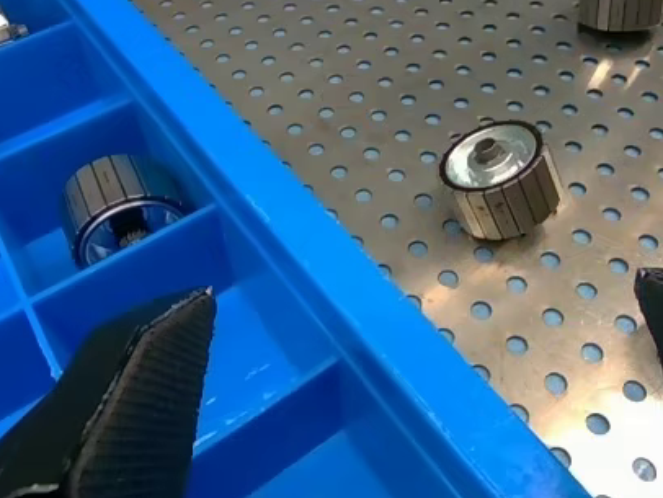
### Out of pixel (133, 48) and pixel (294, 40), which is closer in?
Pixel (133, 48).

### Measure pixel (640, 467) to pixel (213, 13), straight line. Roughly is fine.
Approx. 11 inches.

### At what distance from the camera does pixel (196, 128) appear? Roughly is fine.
Approx. 7 inches.

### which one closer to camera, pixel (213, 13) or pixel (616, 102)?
Pixel (616, 102).

